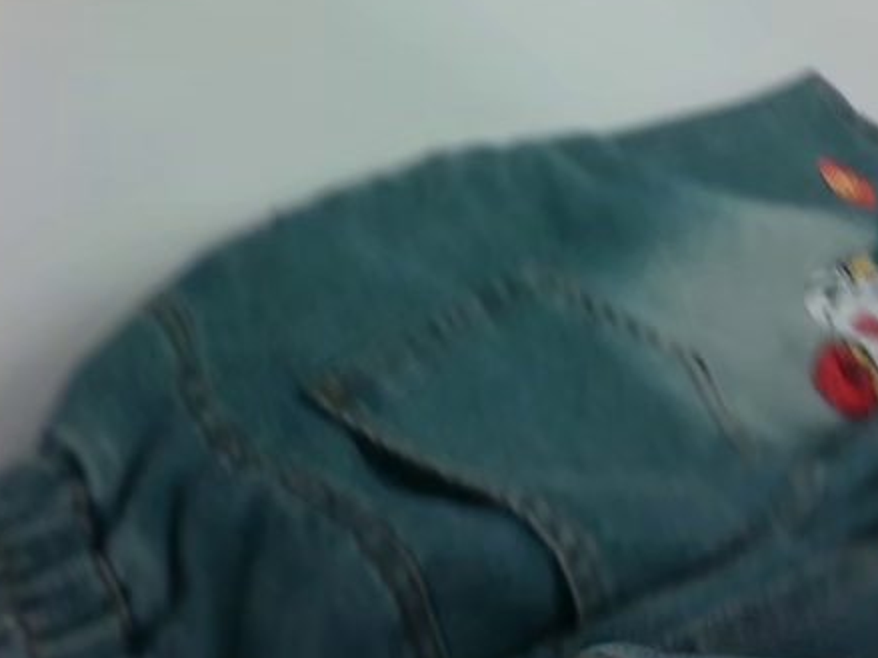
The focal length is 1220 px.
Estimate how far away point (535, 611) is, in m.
0.29
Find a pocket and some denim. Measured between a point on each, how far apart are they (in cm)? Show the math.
Pocket: at (535, 403), depth: about 35.2 cm
Denim: at (487, 417), depth: about 33.9 cm
Gap in the image plane: about 1.6 cm
Depth gap = 35.2 - 33.9 = 1.3 cm
Straight-line distance = sqrt(gap in the image plane^2 + depth gap^2) = sqrt(1.6^2 + 1.3^2) = 2.1 cm
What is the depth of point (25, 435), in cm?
30.2
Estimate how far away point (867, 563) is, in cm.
33.4
